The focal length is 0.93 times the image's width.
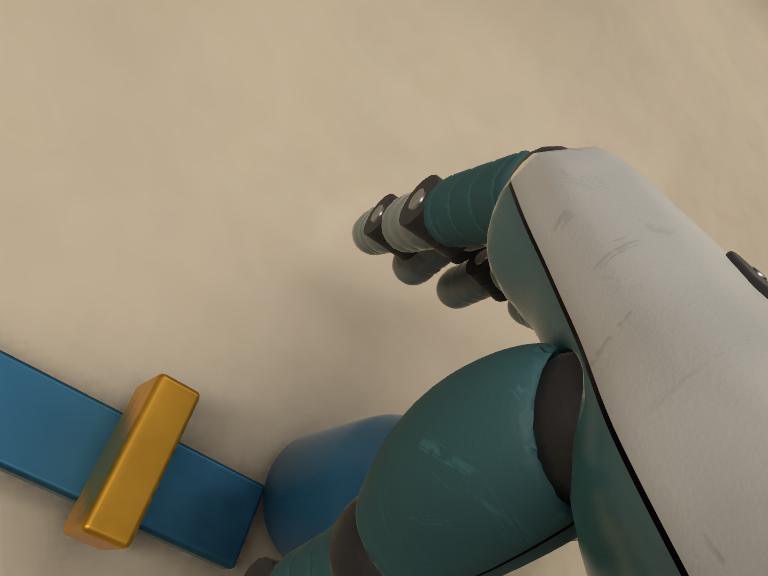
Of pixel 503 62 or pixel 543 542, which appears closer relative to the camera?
pixel 543 542

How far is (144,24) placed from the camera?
0.288m

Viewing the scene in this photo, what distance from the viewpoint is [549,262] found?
113 mm

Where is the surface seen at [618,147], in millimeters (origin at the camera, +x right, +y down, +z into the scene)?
(162, -97, 496)

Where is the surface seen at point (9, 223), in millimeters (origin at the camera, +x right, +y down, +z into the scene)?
(-122, -21, 233)

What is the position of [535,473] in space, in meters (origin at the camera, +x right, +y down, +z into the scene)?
(0.020, 0.025, 0.096)

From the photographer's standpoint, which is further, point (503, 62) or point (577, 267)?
point (503, 62)

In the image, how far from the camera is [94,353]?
0.238 m

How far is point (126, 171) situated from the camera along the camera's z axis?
26.4 cm

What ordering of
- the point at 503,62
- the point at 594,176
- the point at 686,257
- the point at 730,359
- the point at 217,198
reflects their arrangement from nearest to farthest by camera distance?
the point at 730,359
the point at 686,257
the point at 594,176
the point at 217,198
the point at 503,62

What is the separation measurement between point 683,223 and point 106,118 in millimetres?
221

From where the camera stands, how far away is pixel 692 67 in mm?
616

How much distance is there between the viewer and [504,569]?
10.7 cm

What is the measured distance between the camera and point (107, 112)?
0.874 feet

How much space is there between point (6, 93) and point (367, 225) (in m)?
0.138

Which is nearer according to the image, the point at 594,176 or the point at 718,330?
the point at 718,330

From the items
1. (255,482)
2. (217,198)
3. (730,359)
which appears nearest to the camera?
(730,359)

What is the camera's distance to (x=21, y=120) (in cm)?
24.6

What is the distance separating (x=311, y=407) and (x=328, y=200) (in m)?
0.094

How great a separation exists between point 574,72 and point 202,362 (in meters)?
0.348

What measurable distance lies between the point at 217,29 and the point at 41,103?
89 millimetres

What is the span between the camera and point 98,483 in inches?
8.02

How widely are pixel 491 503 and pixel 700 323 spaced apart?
0.120 ft
